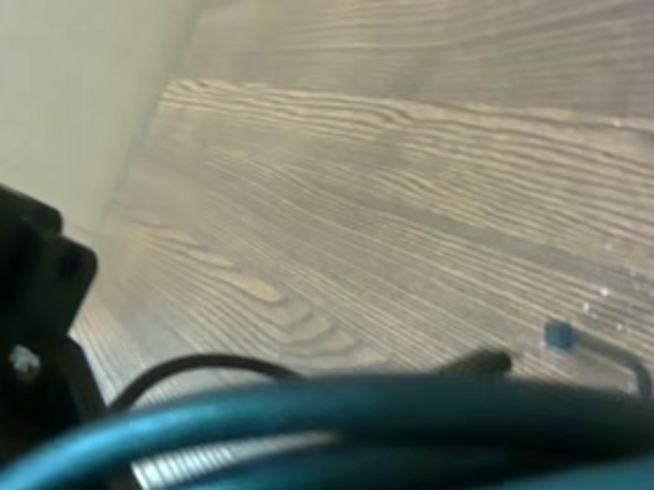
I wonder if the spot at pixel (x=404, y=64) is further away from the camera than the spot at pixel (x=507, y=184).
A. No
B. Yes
B. Yes
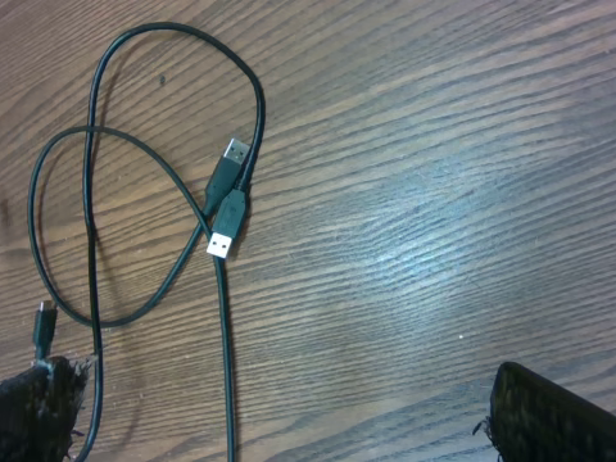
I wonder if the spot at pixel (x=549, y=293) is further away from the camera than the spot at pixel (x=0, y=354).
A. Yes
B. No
B. No
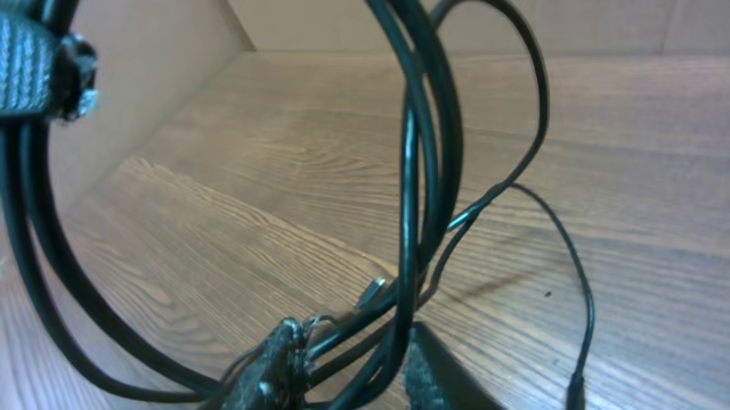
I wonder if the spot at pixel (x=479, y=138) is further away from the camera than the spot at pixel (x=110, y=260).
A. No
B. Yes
A. No
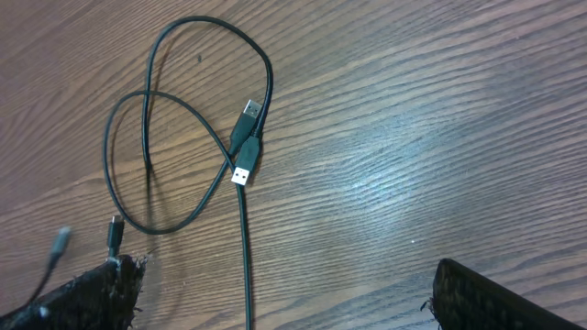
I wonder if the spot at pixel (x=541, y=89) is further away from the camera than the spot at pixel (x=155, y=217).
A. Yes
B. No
B. No
